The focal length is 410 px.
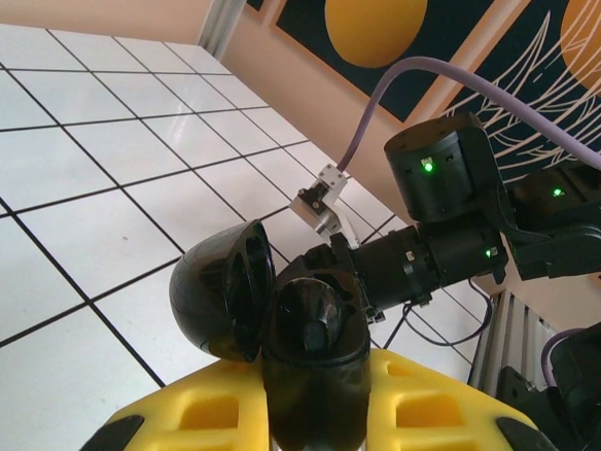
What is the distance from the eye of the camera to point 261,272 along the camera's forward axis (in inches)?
3.61

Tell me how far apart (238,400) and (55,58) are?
1.909 feet

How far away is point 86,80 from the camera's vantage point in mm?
509

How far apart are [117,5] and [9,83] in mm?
268

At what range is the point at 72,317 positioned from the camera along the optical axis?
0.289m

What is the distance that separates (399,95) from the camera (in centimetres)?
69.1

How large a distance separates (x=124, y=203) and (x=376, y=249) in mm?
243

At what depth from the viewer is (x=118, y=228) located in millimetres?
368

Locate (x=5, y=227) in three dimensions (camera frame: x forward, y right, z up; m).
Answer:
(0.313, -0.226, -0.001)

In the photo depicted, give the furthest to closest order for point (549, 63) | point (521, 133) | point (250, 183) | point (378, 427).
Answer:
point (521, 133) → point (549, 63) → point (250, 183) → point (378, 427)

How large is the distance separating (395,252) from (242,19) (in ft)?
2.181

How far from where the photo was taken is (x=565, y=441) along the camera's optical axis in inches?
14.51

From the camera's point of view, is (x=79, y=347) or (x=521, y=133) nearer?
(x=79, y=347)

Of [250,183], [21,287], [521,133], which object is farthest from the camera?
[521,133]

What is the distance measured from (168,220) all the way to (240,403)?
1.187 feet

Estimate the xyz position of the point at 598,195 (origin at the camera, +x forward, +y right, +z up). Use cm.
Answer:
(26.1, 19.5, 2.0)

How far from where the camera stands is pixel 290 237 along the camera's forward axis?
48.9 centimetres

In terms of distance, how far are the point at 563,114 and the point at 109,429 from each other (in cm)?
69.6

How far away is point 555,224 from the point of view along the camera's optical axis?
269mm

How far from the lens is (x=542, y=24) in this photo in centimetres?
56.7

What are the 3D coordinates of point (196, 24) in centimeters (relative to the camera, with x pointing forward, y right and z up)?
(77.3, -19.9, 38.3)

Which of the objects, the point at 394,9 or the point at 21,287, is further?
the point at 394,9

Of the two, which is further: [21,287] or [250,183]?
[250,183]
